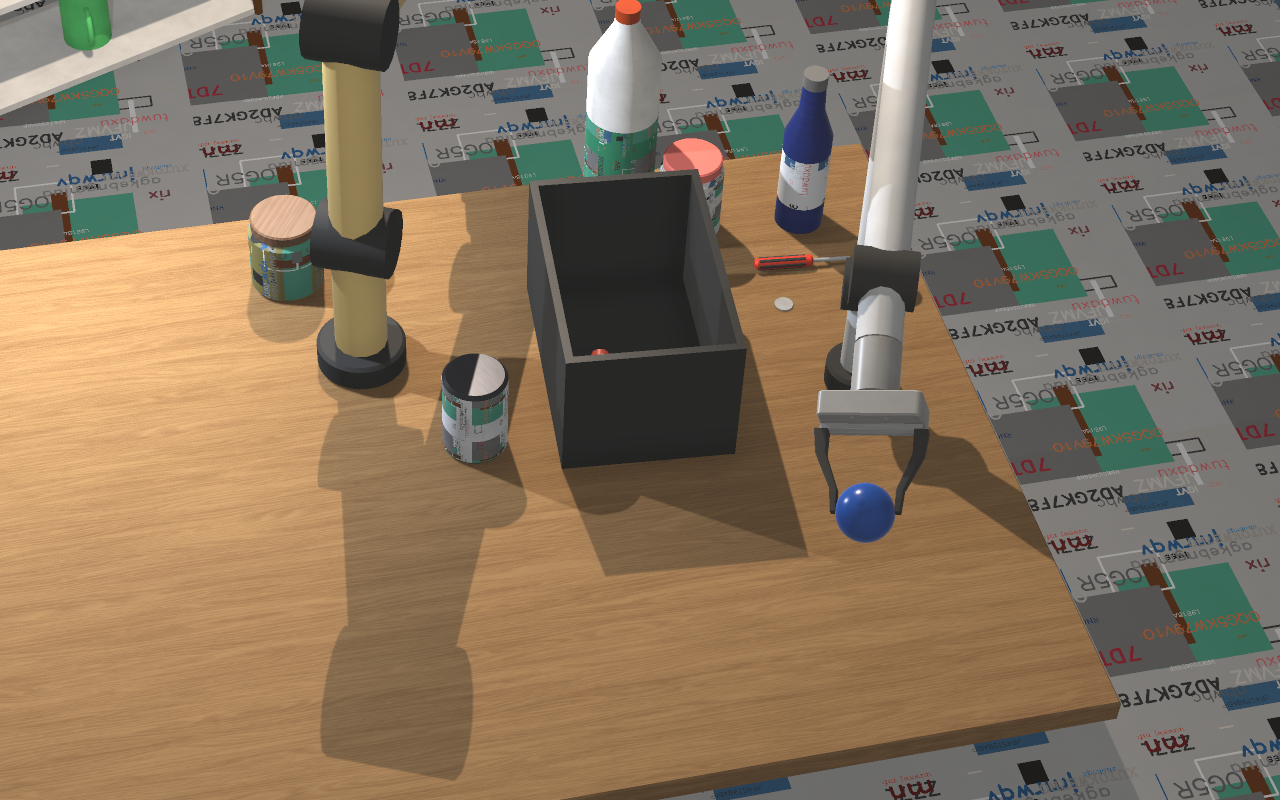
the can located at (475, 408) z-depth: 2.75 m.
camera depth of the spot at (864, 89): 4.56 m.
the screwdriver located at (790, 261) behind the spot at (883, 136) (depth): 0.56 m.
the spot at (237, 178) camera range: 4.31 m.
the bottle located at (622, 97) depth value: 2.95 m.
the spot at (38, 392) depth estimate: 2.87 m.
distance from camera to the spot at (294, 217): 2.94 m.
